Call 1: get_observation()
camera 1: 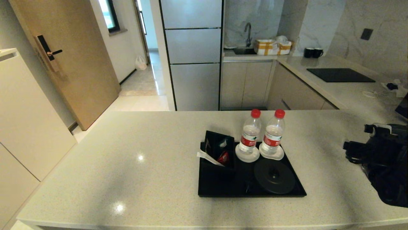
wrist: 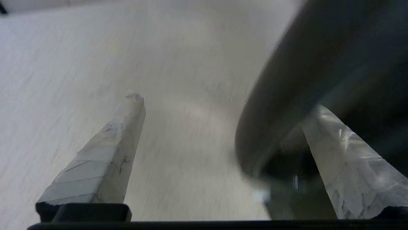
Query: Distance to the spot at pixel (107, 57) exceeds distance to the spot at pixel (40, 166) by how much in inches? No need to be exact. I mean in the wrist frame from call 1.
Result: 3 inches
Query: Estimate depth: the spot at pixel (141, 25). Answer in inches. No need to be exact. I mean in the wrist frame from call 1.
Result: 11 inches
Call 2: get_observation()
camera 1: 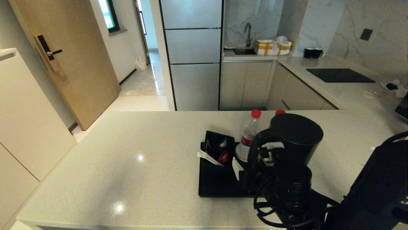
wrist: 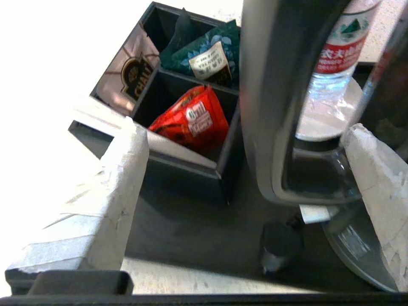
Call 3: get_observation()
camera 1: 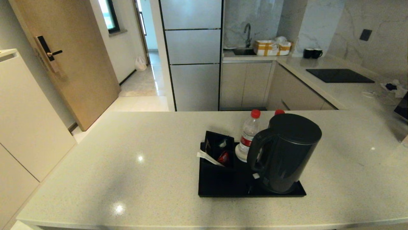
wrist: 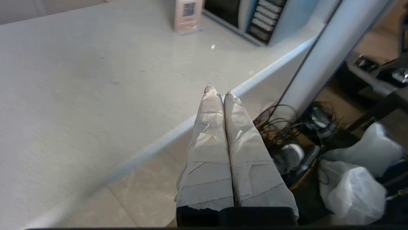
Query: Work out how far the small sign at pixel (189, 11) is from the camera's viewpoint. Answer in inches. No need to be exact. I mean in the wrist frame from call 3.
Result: 26 inches
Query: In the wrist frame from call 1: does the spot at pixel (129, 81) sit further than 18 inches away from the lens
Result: no
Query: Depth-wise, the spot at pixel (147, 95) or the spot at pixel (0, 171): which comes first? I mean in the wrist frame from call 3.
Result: the spot at pixel (0, 171)
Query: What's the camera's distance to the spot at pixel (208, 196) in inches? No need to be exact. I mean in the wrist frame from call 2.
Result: 9 inches
